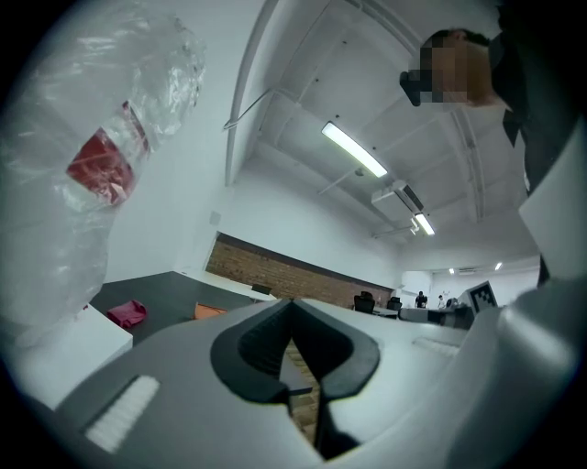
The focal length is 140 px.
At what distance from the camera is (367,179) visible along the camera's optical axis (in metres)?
2.447

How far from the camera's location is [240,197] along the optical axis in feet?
7.332

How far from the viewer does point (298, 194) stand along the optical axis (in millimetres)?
2741

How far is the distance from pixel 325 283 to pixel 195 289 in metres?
2.513

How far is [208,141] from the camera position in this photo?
2.641ft

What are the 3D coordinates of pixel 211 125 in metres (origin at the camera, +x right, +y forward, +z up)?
(-0.529, 0.711, 0.733)

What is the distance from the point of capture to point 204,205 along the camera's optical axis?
4.481ft

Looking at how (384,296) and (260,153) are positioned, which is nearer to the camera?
(260,153)

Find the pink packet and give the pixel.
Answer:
(127, 315)

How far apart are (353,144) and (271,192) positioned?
1577 millimetres

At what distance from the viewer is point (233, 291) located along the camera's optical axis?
4.133 ft

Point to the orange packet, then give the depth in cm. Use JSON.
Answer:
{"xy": [210, 310], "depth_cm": 47.3}

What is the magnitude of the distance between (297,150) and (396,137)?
1.700m

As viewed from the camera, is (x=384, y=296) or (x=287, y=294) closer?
(x=287, y=294)

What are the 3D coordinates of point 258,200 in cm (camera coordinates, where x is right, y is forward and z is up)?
(-56.6, 236.1, 59.5)

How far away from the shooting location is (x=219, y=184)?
1623 mm

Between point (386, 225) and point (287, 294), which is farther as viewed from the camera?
point (386, 225)

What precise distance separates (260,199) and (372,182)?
2.224 metres

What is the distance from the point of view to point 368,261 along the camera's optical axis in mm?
3334
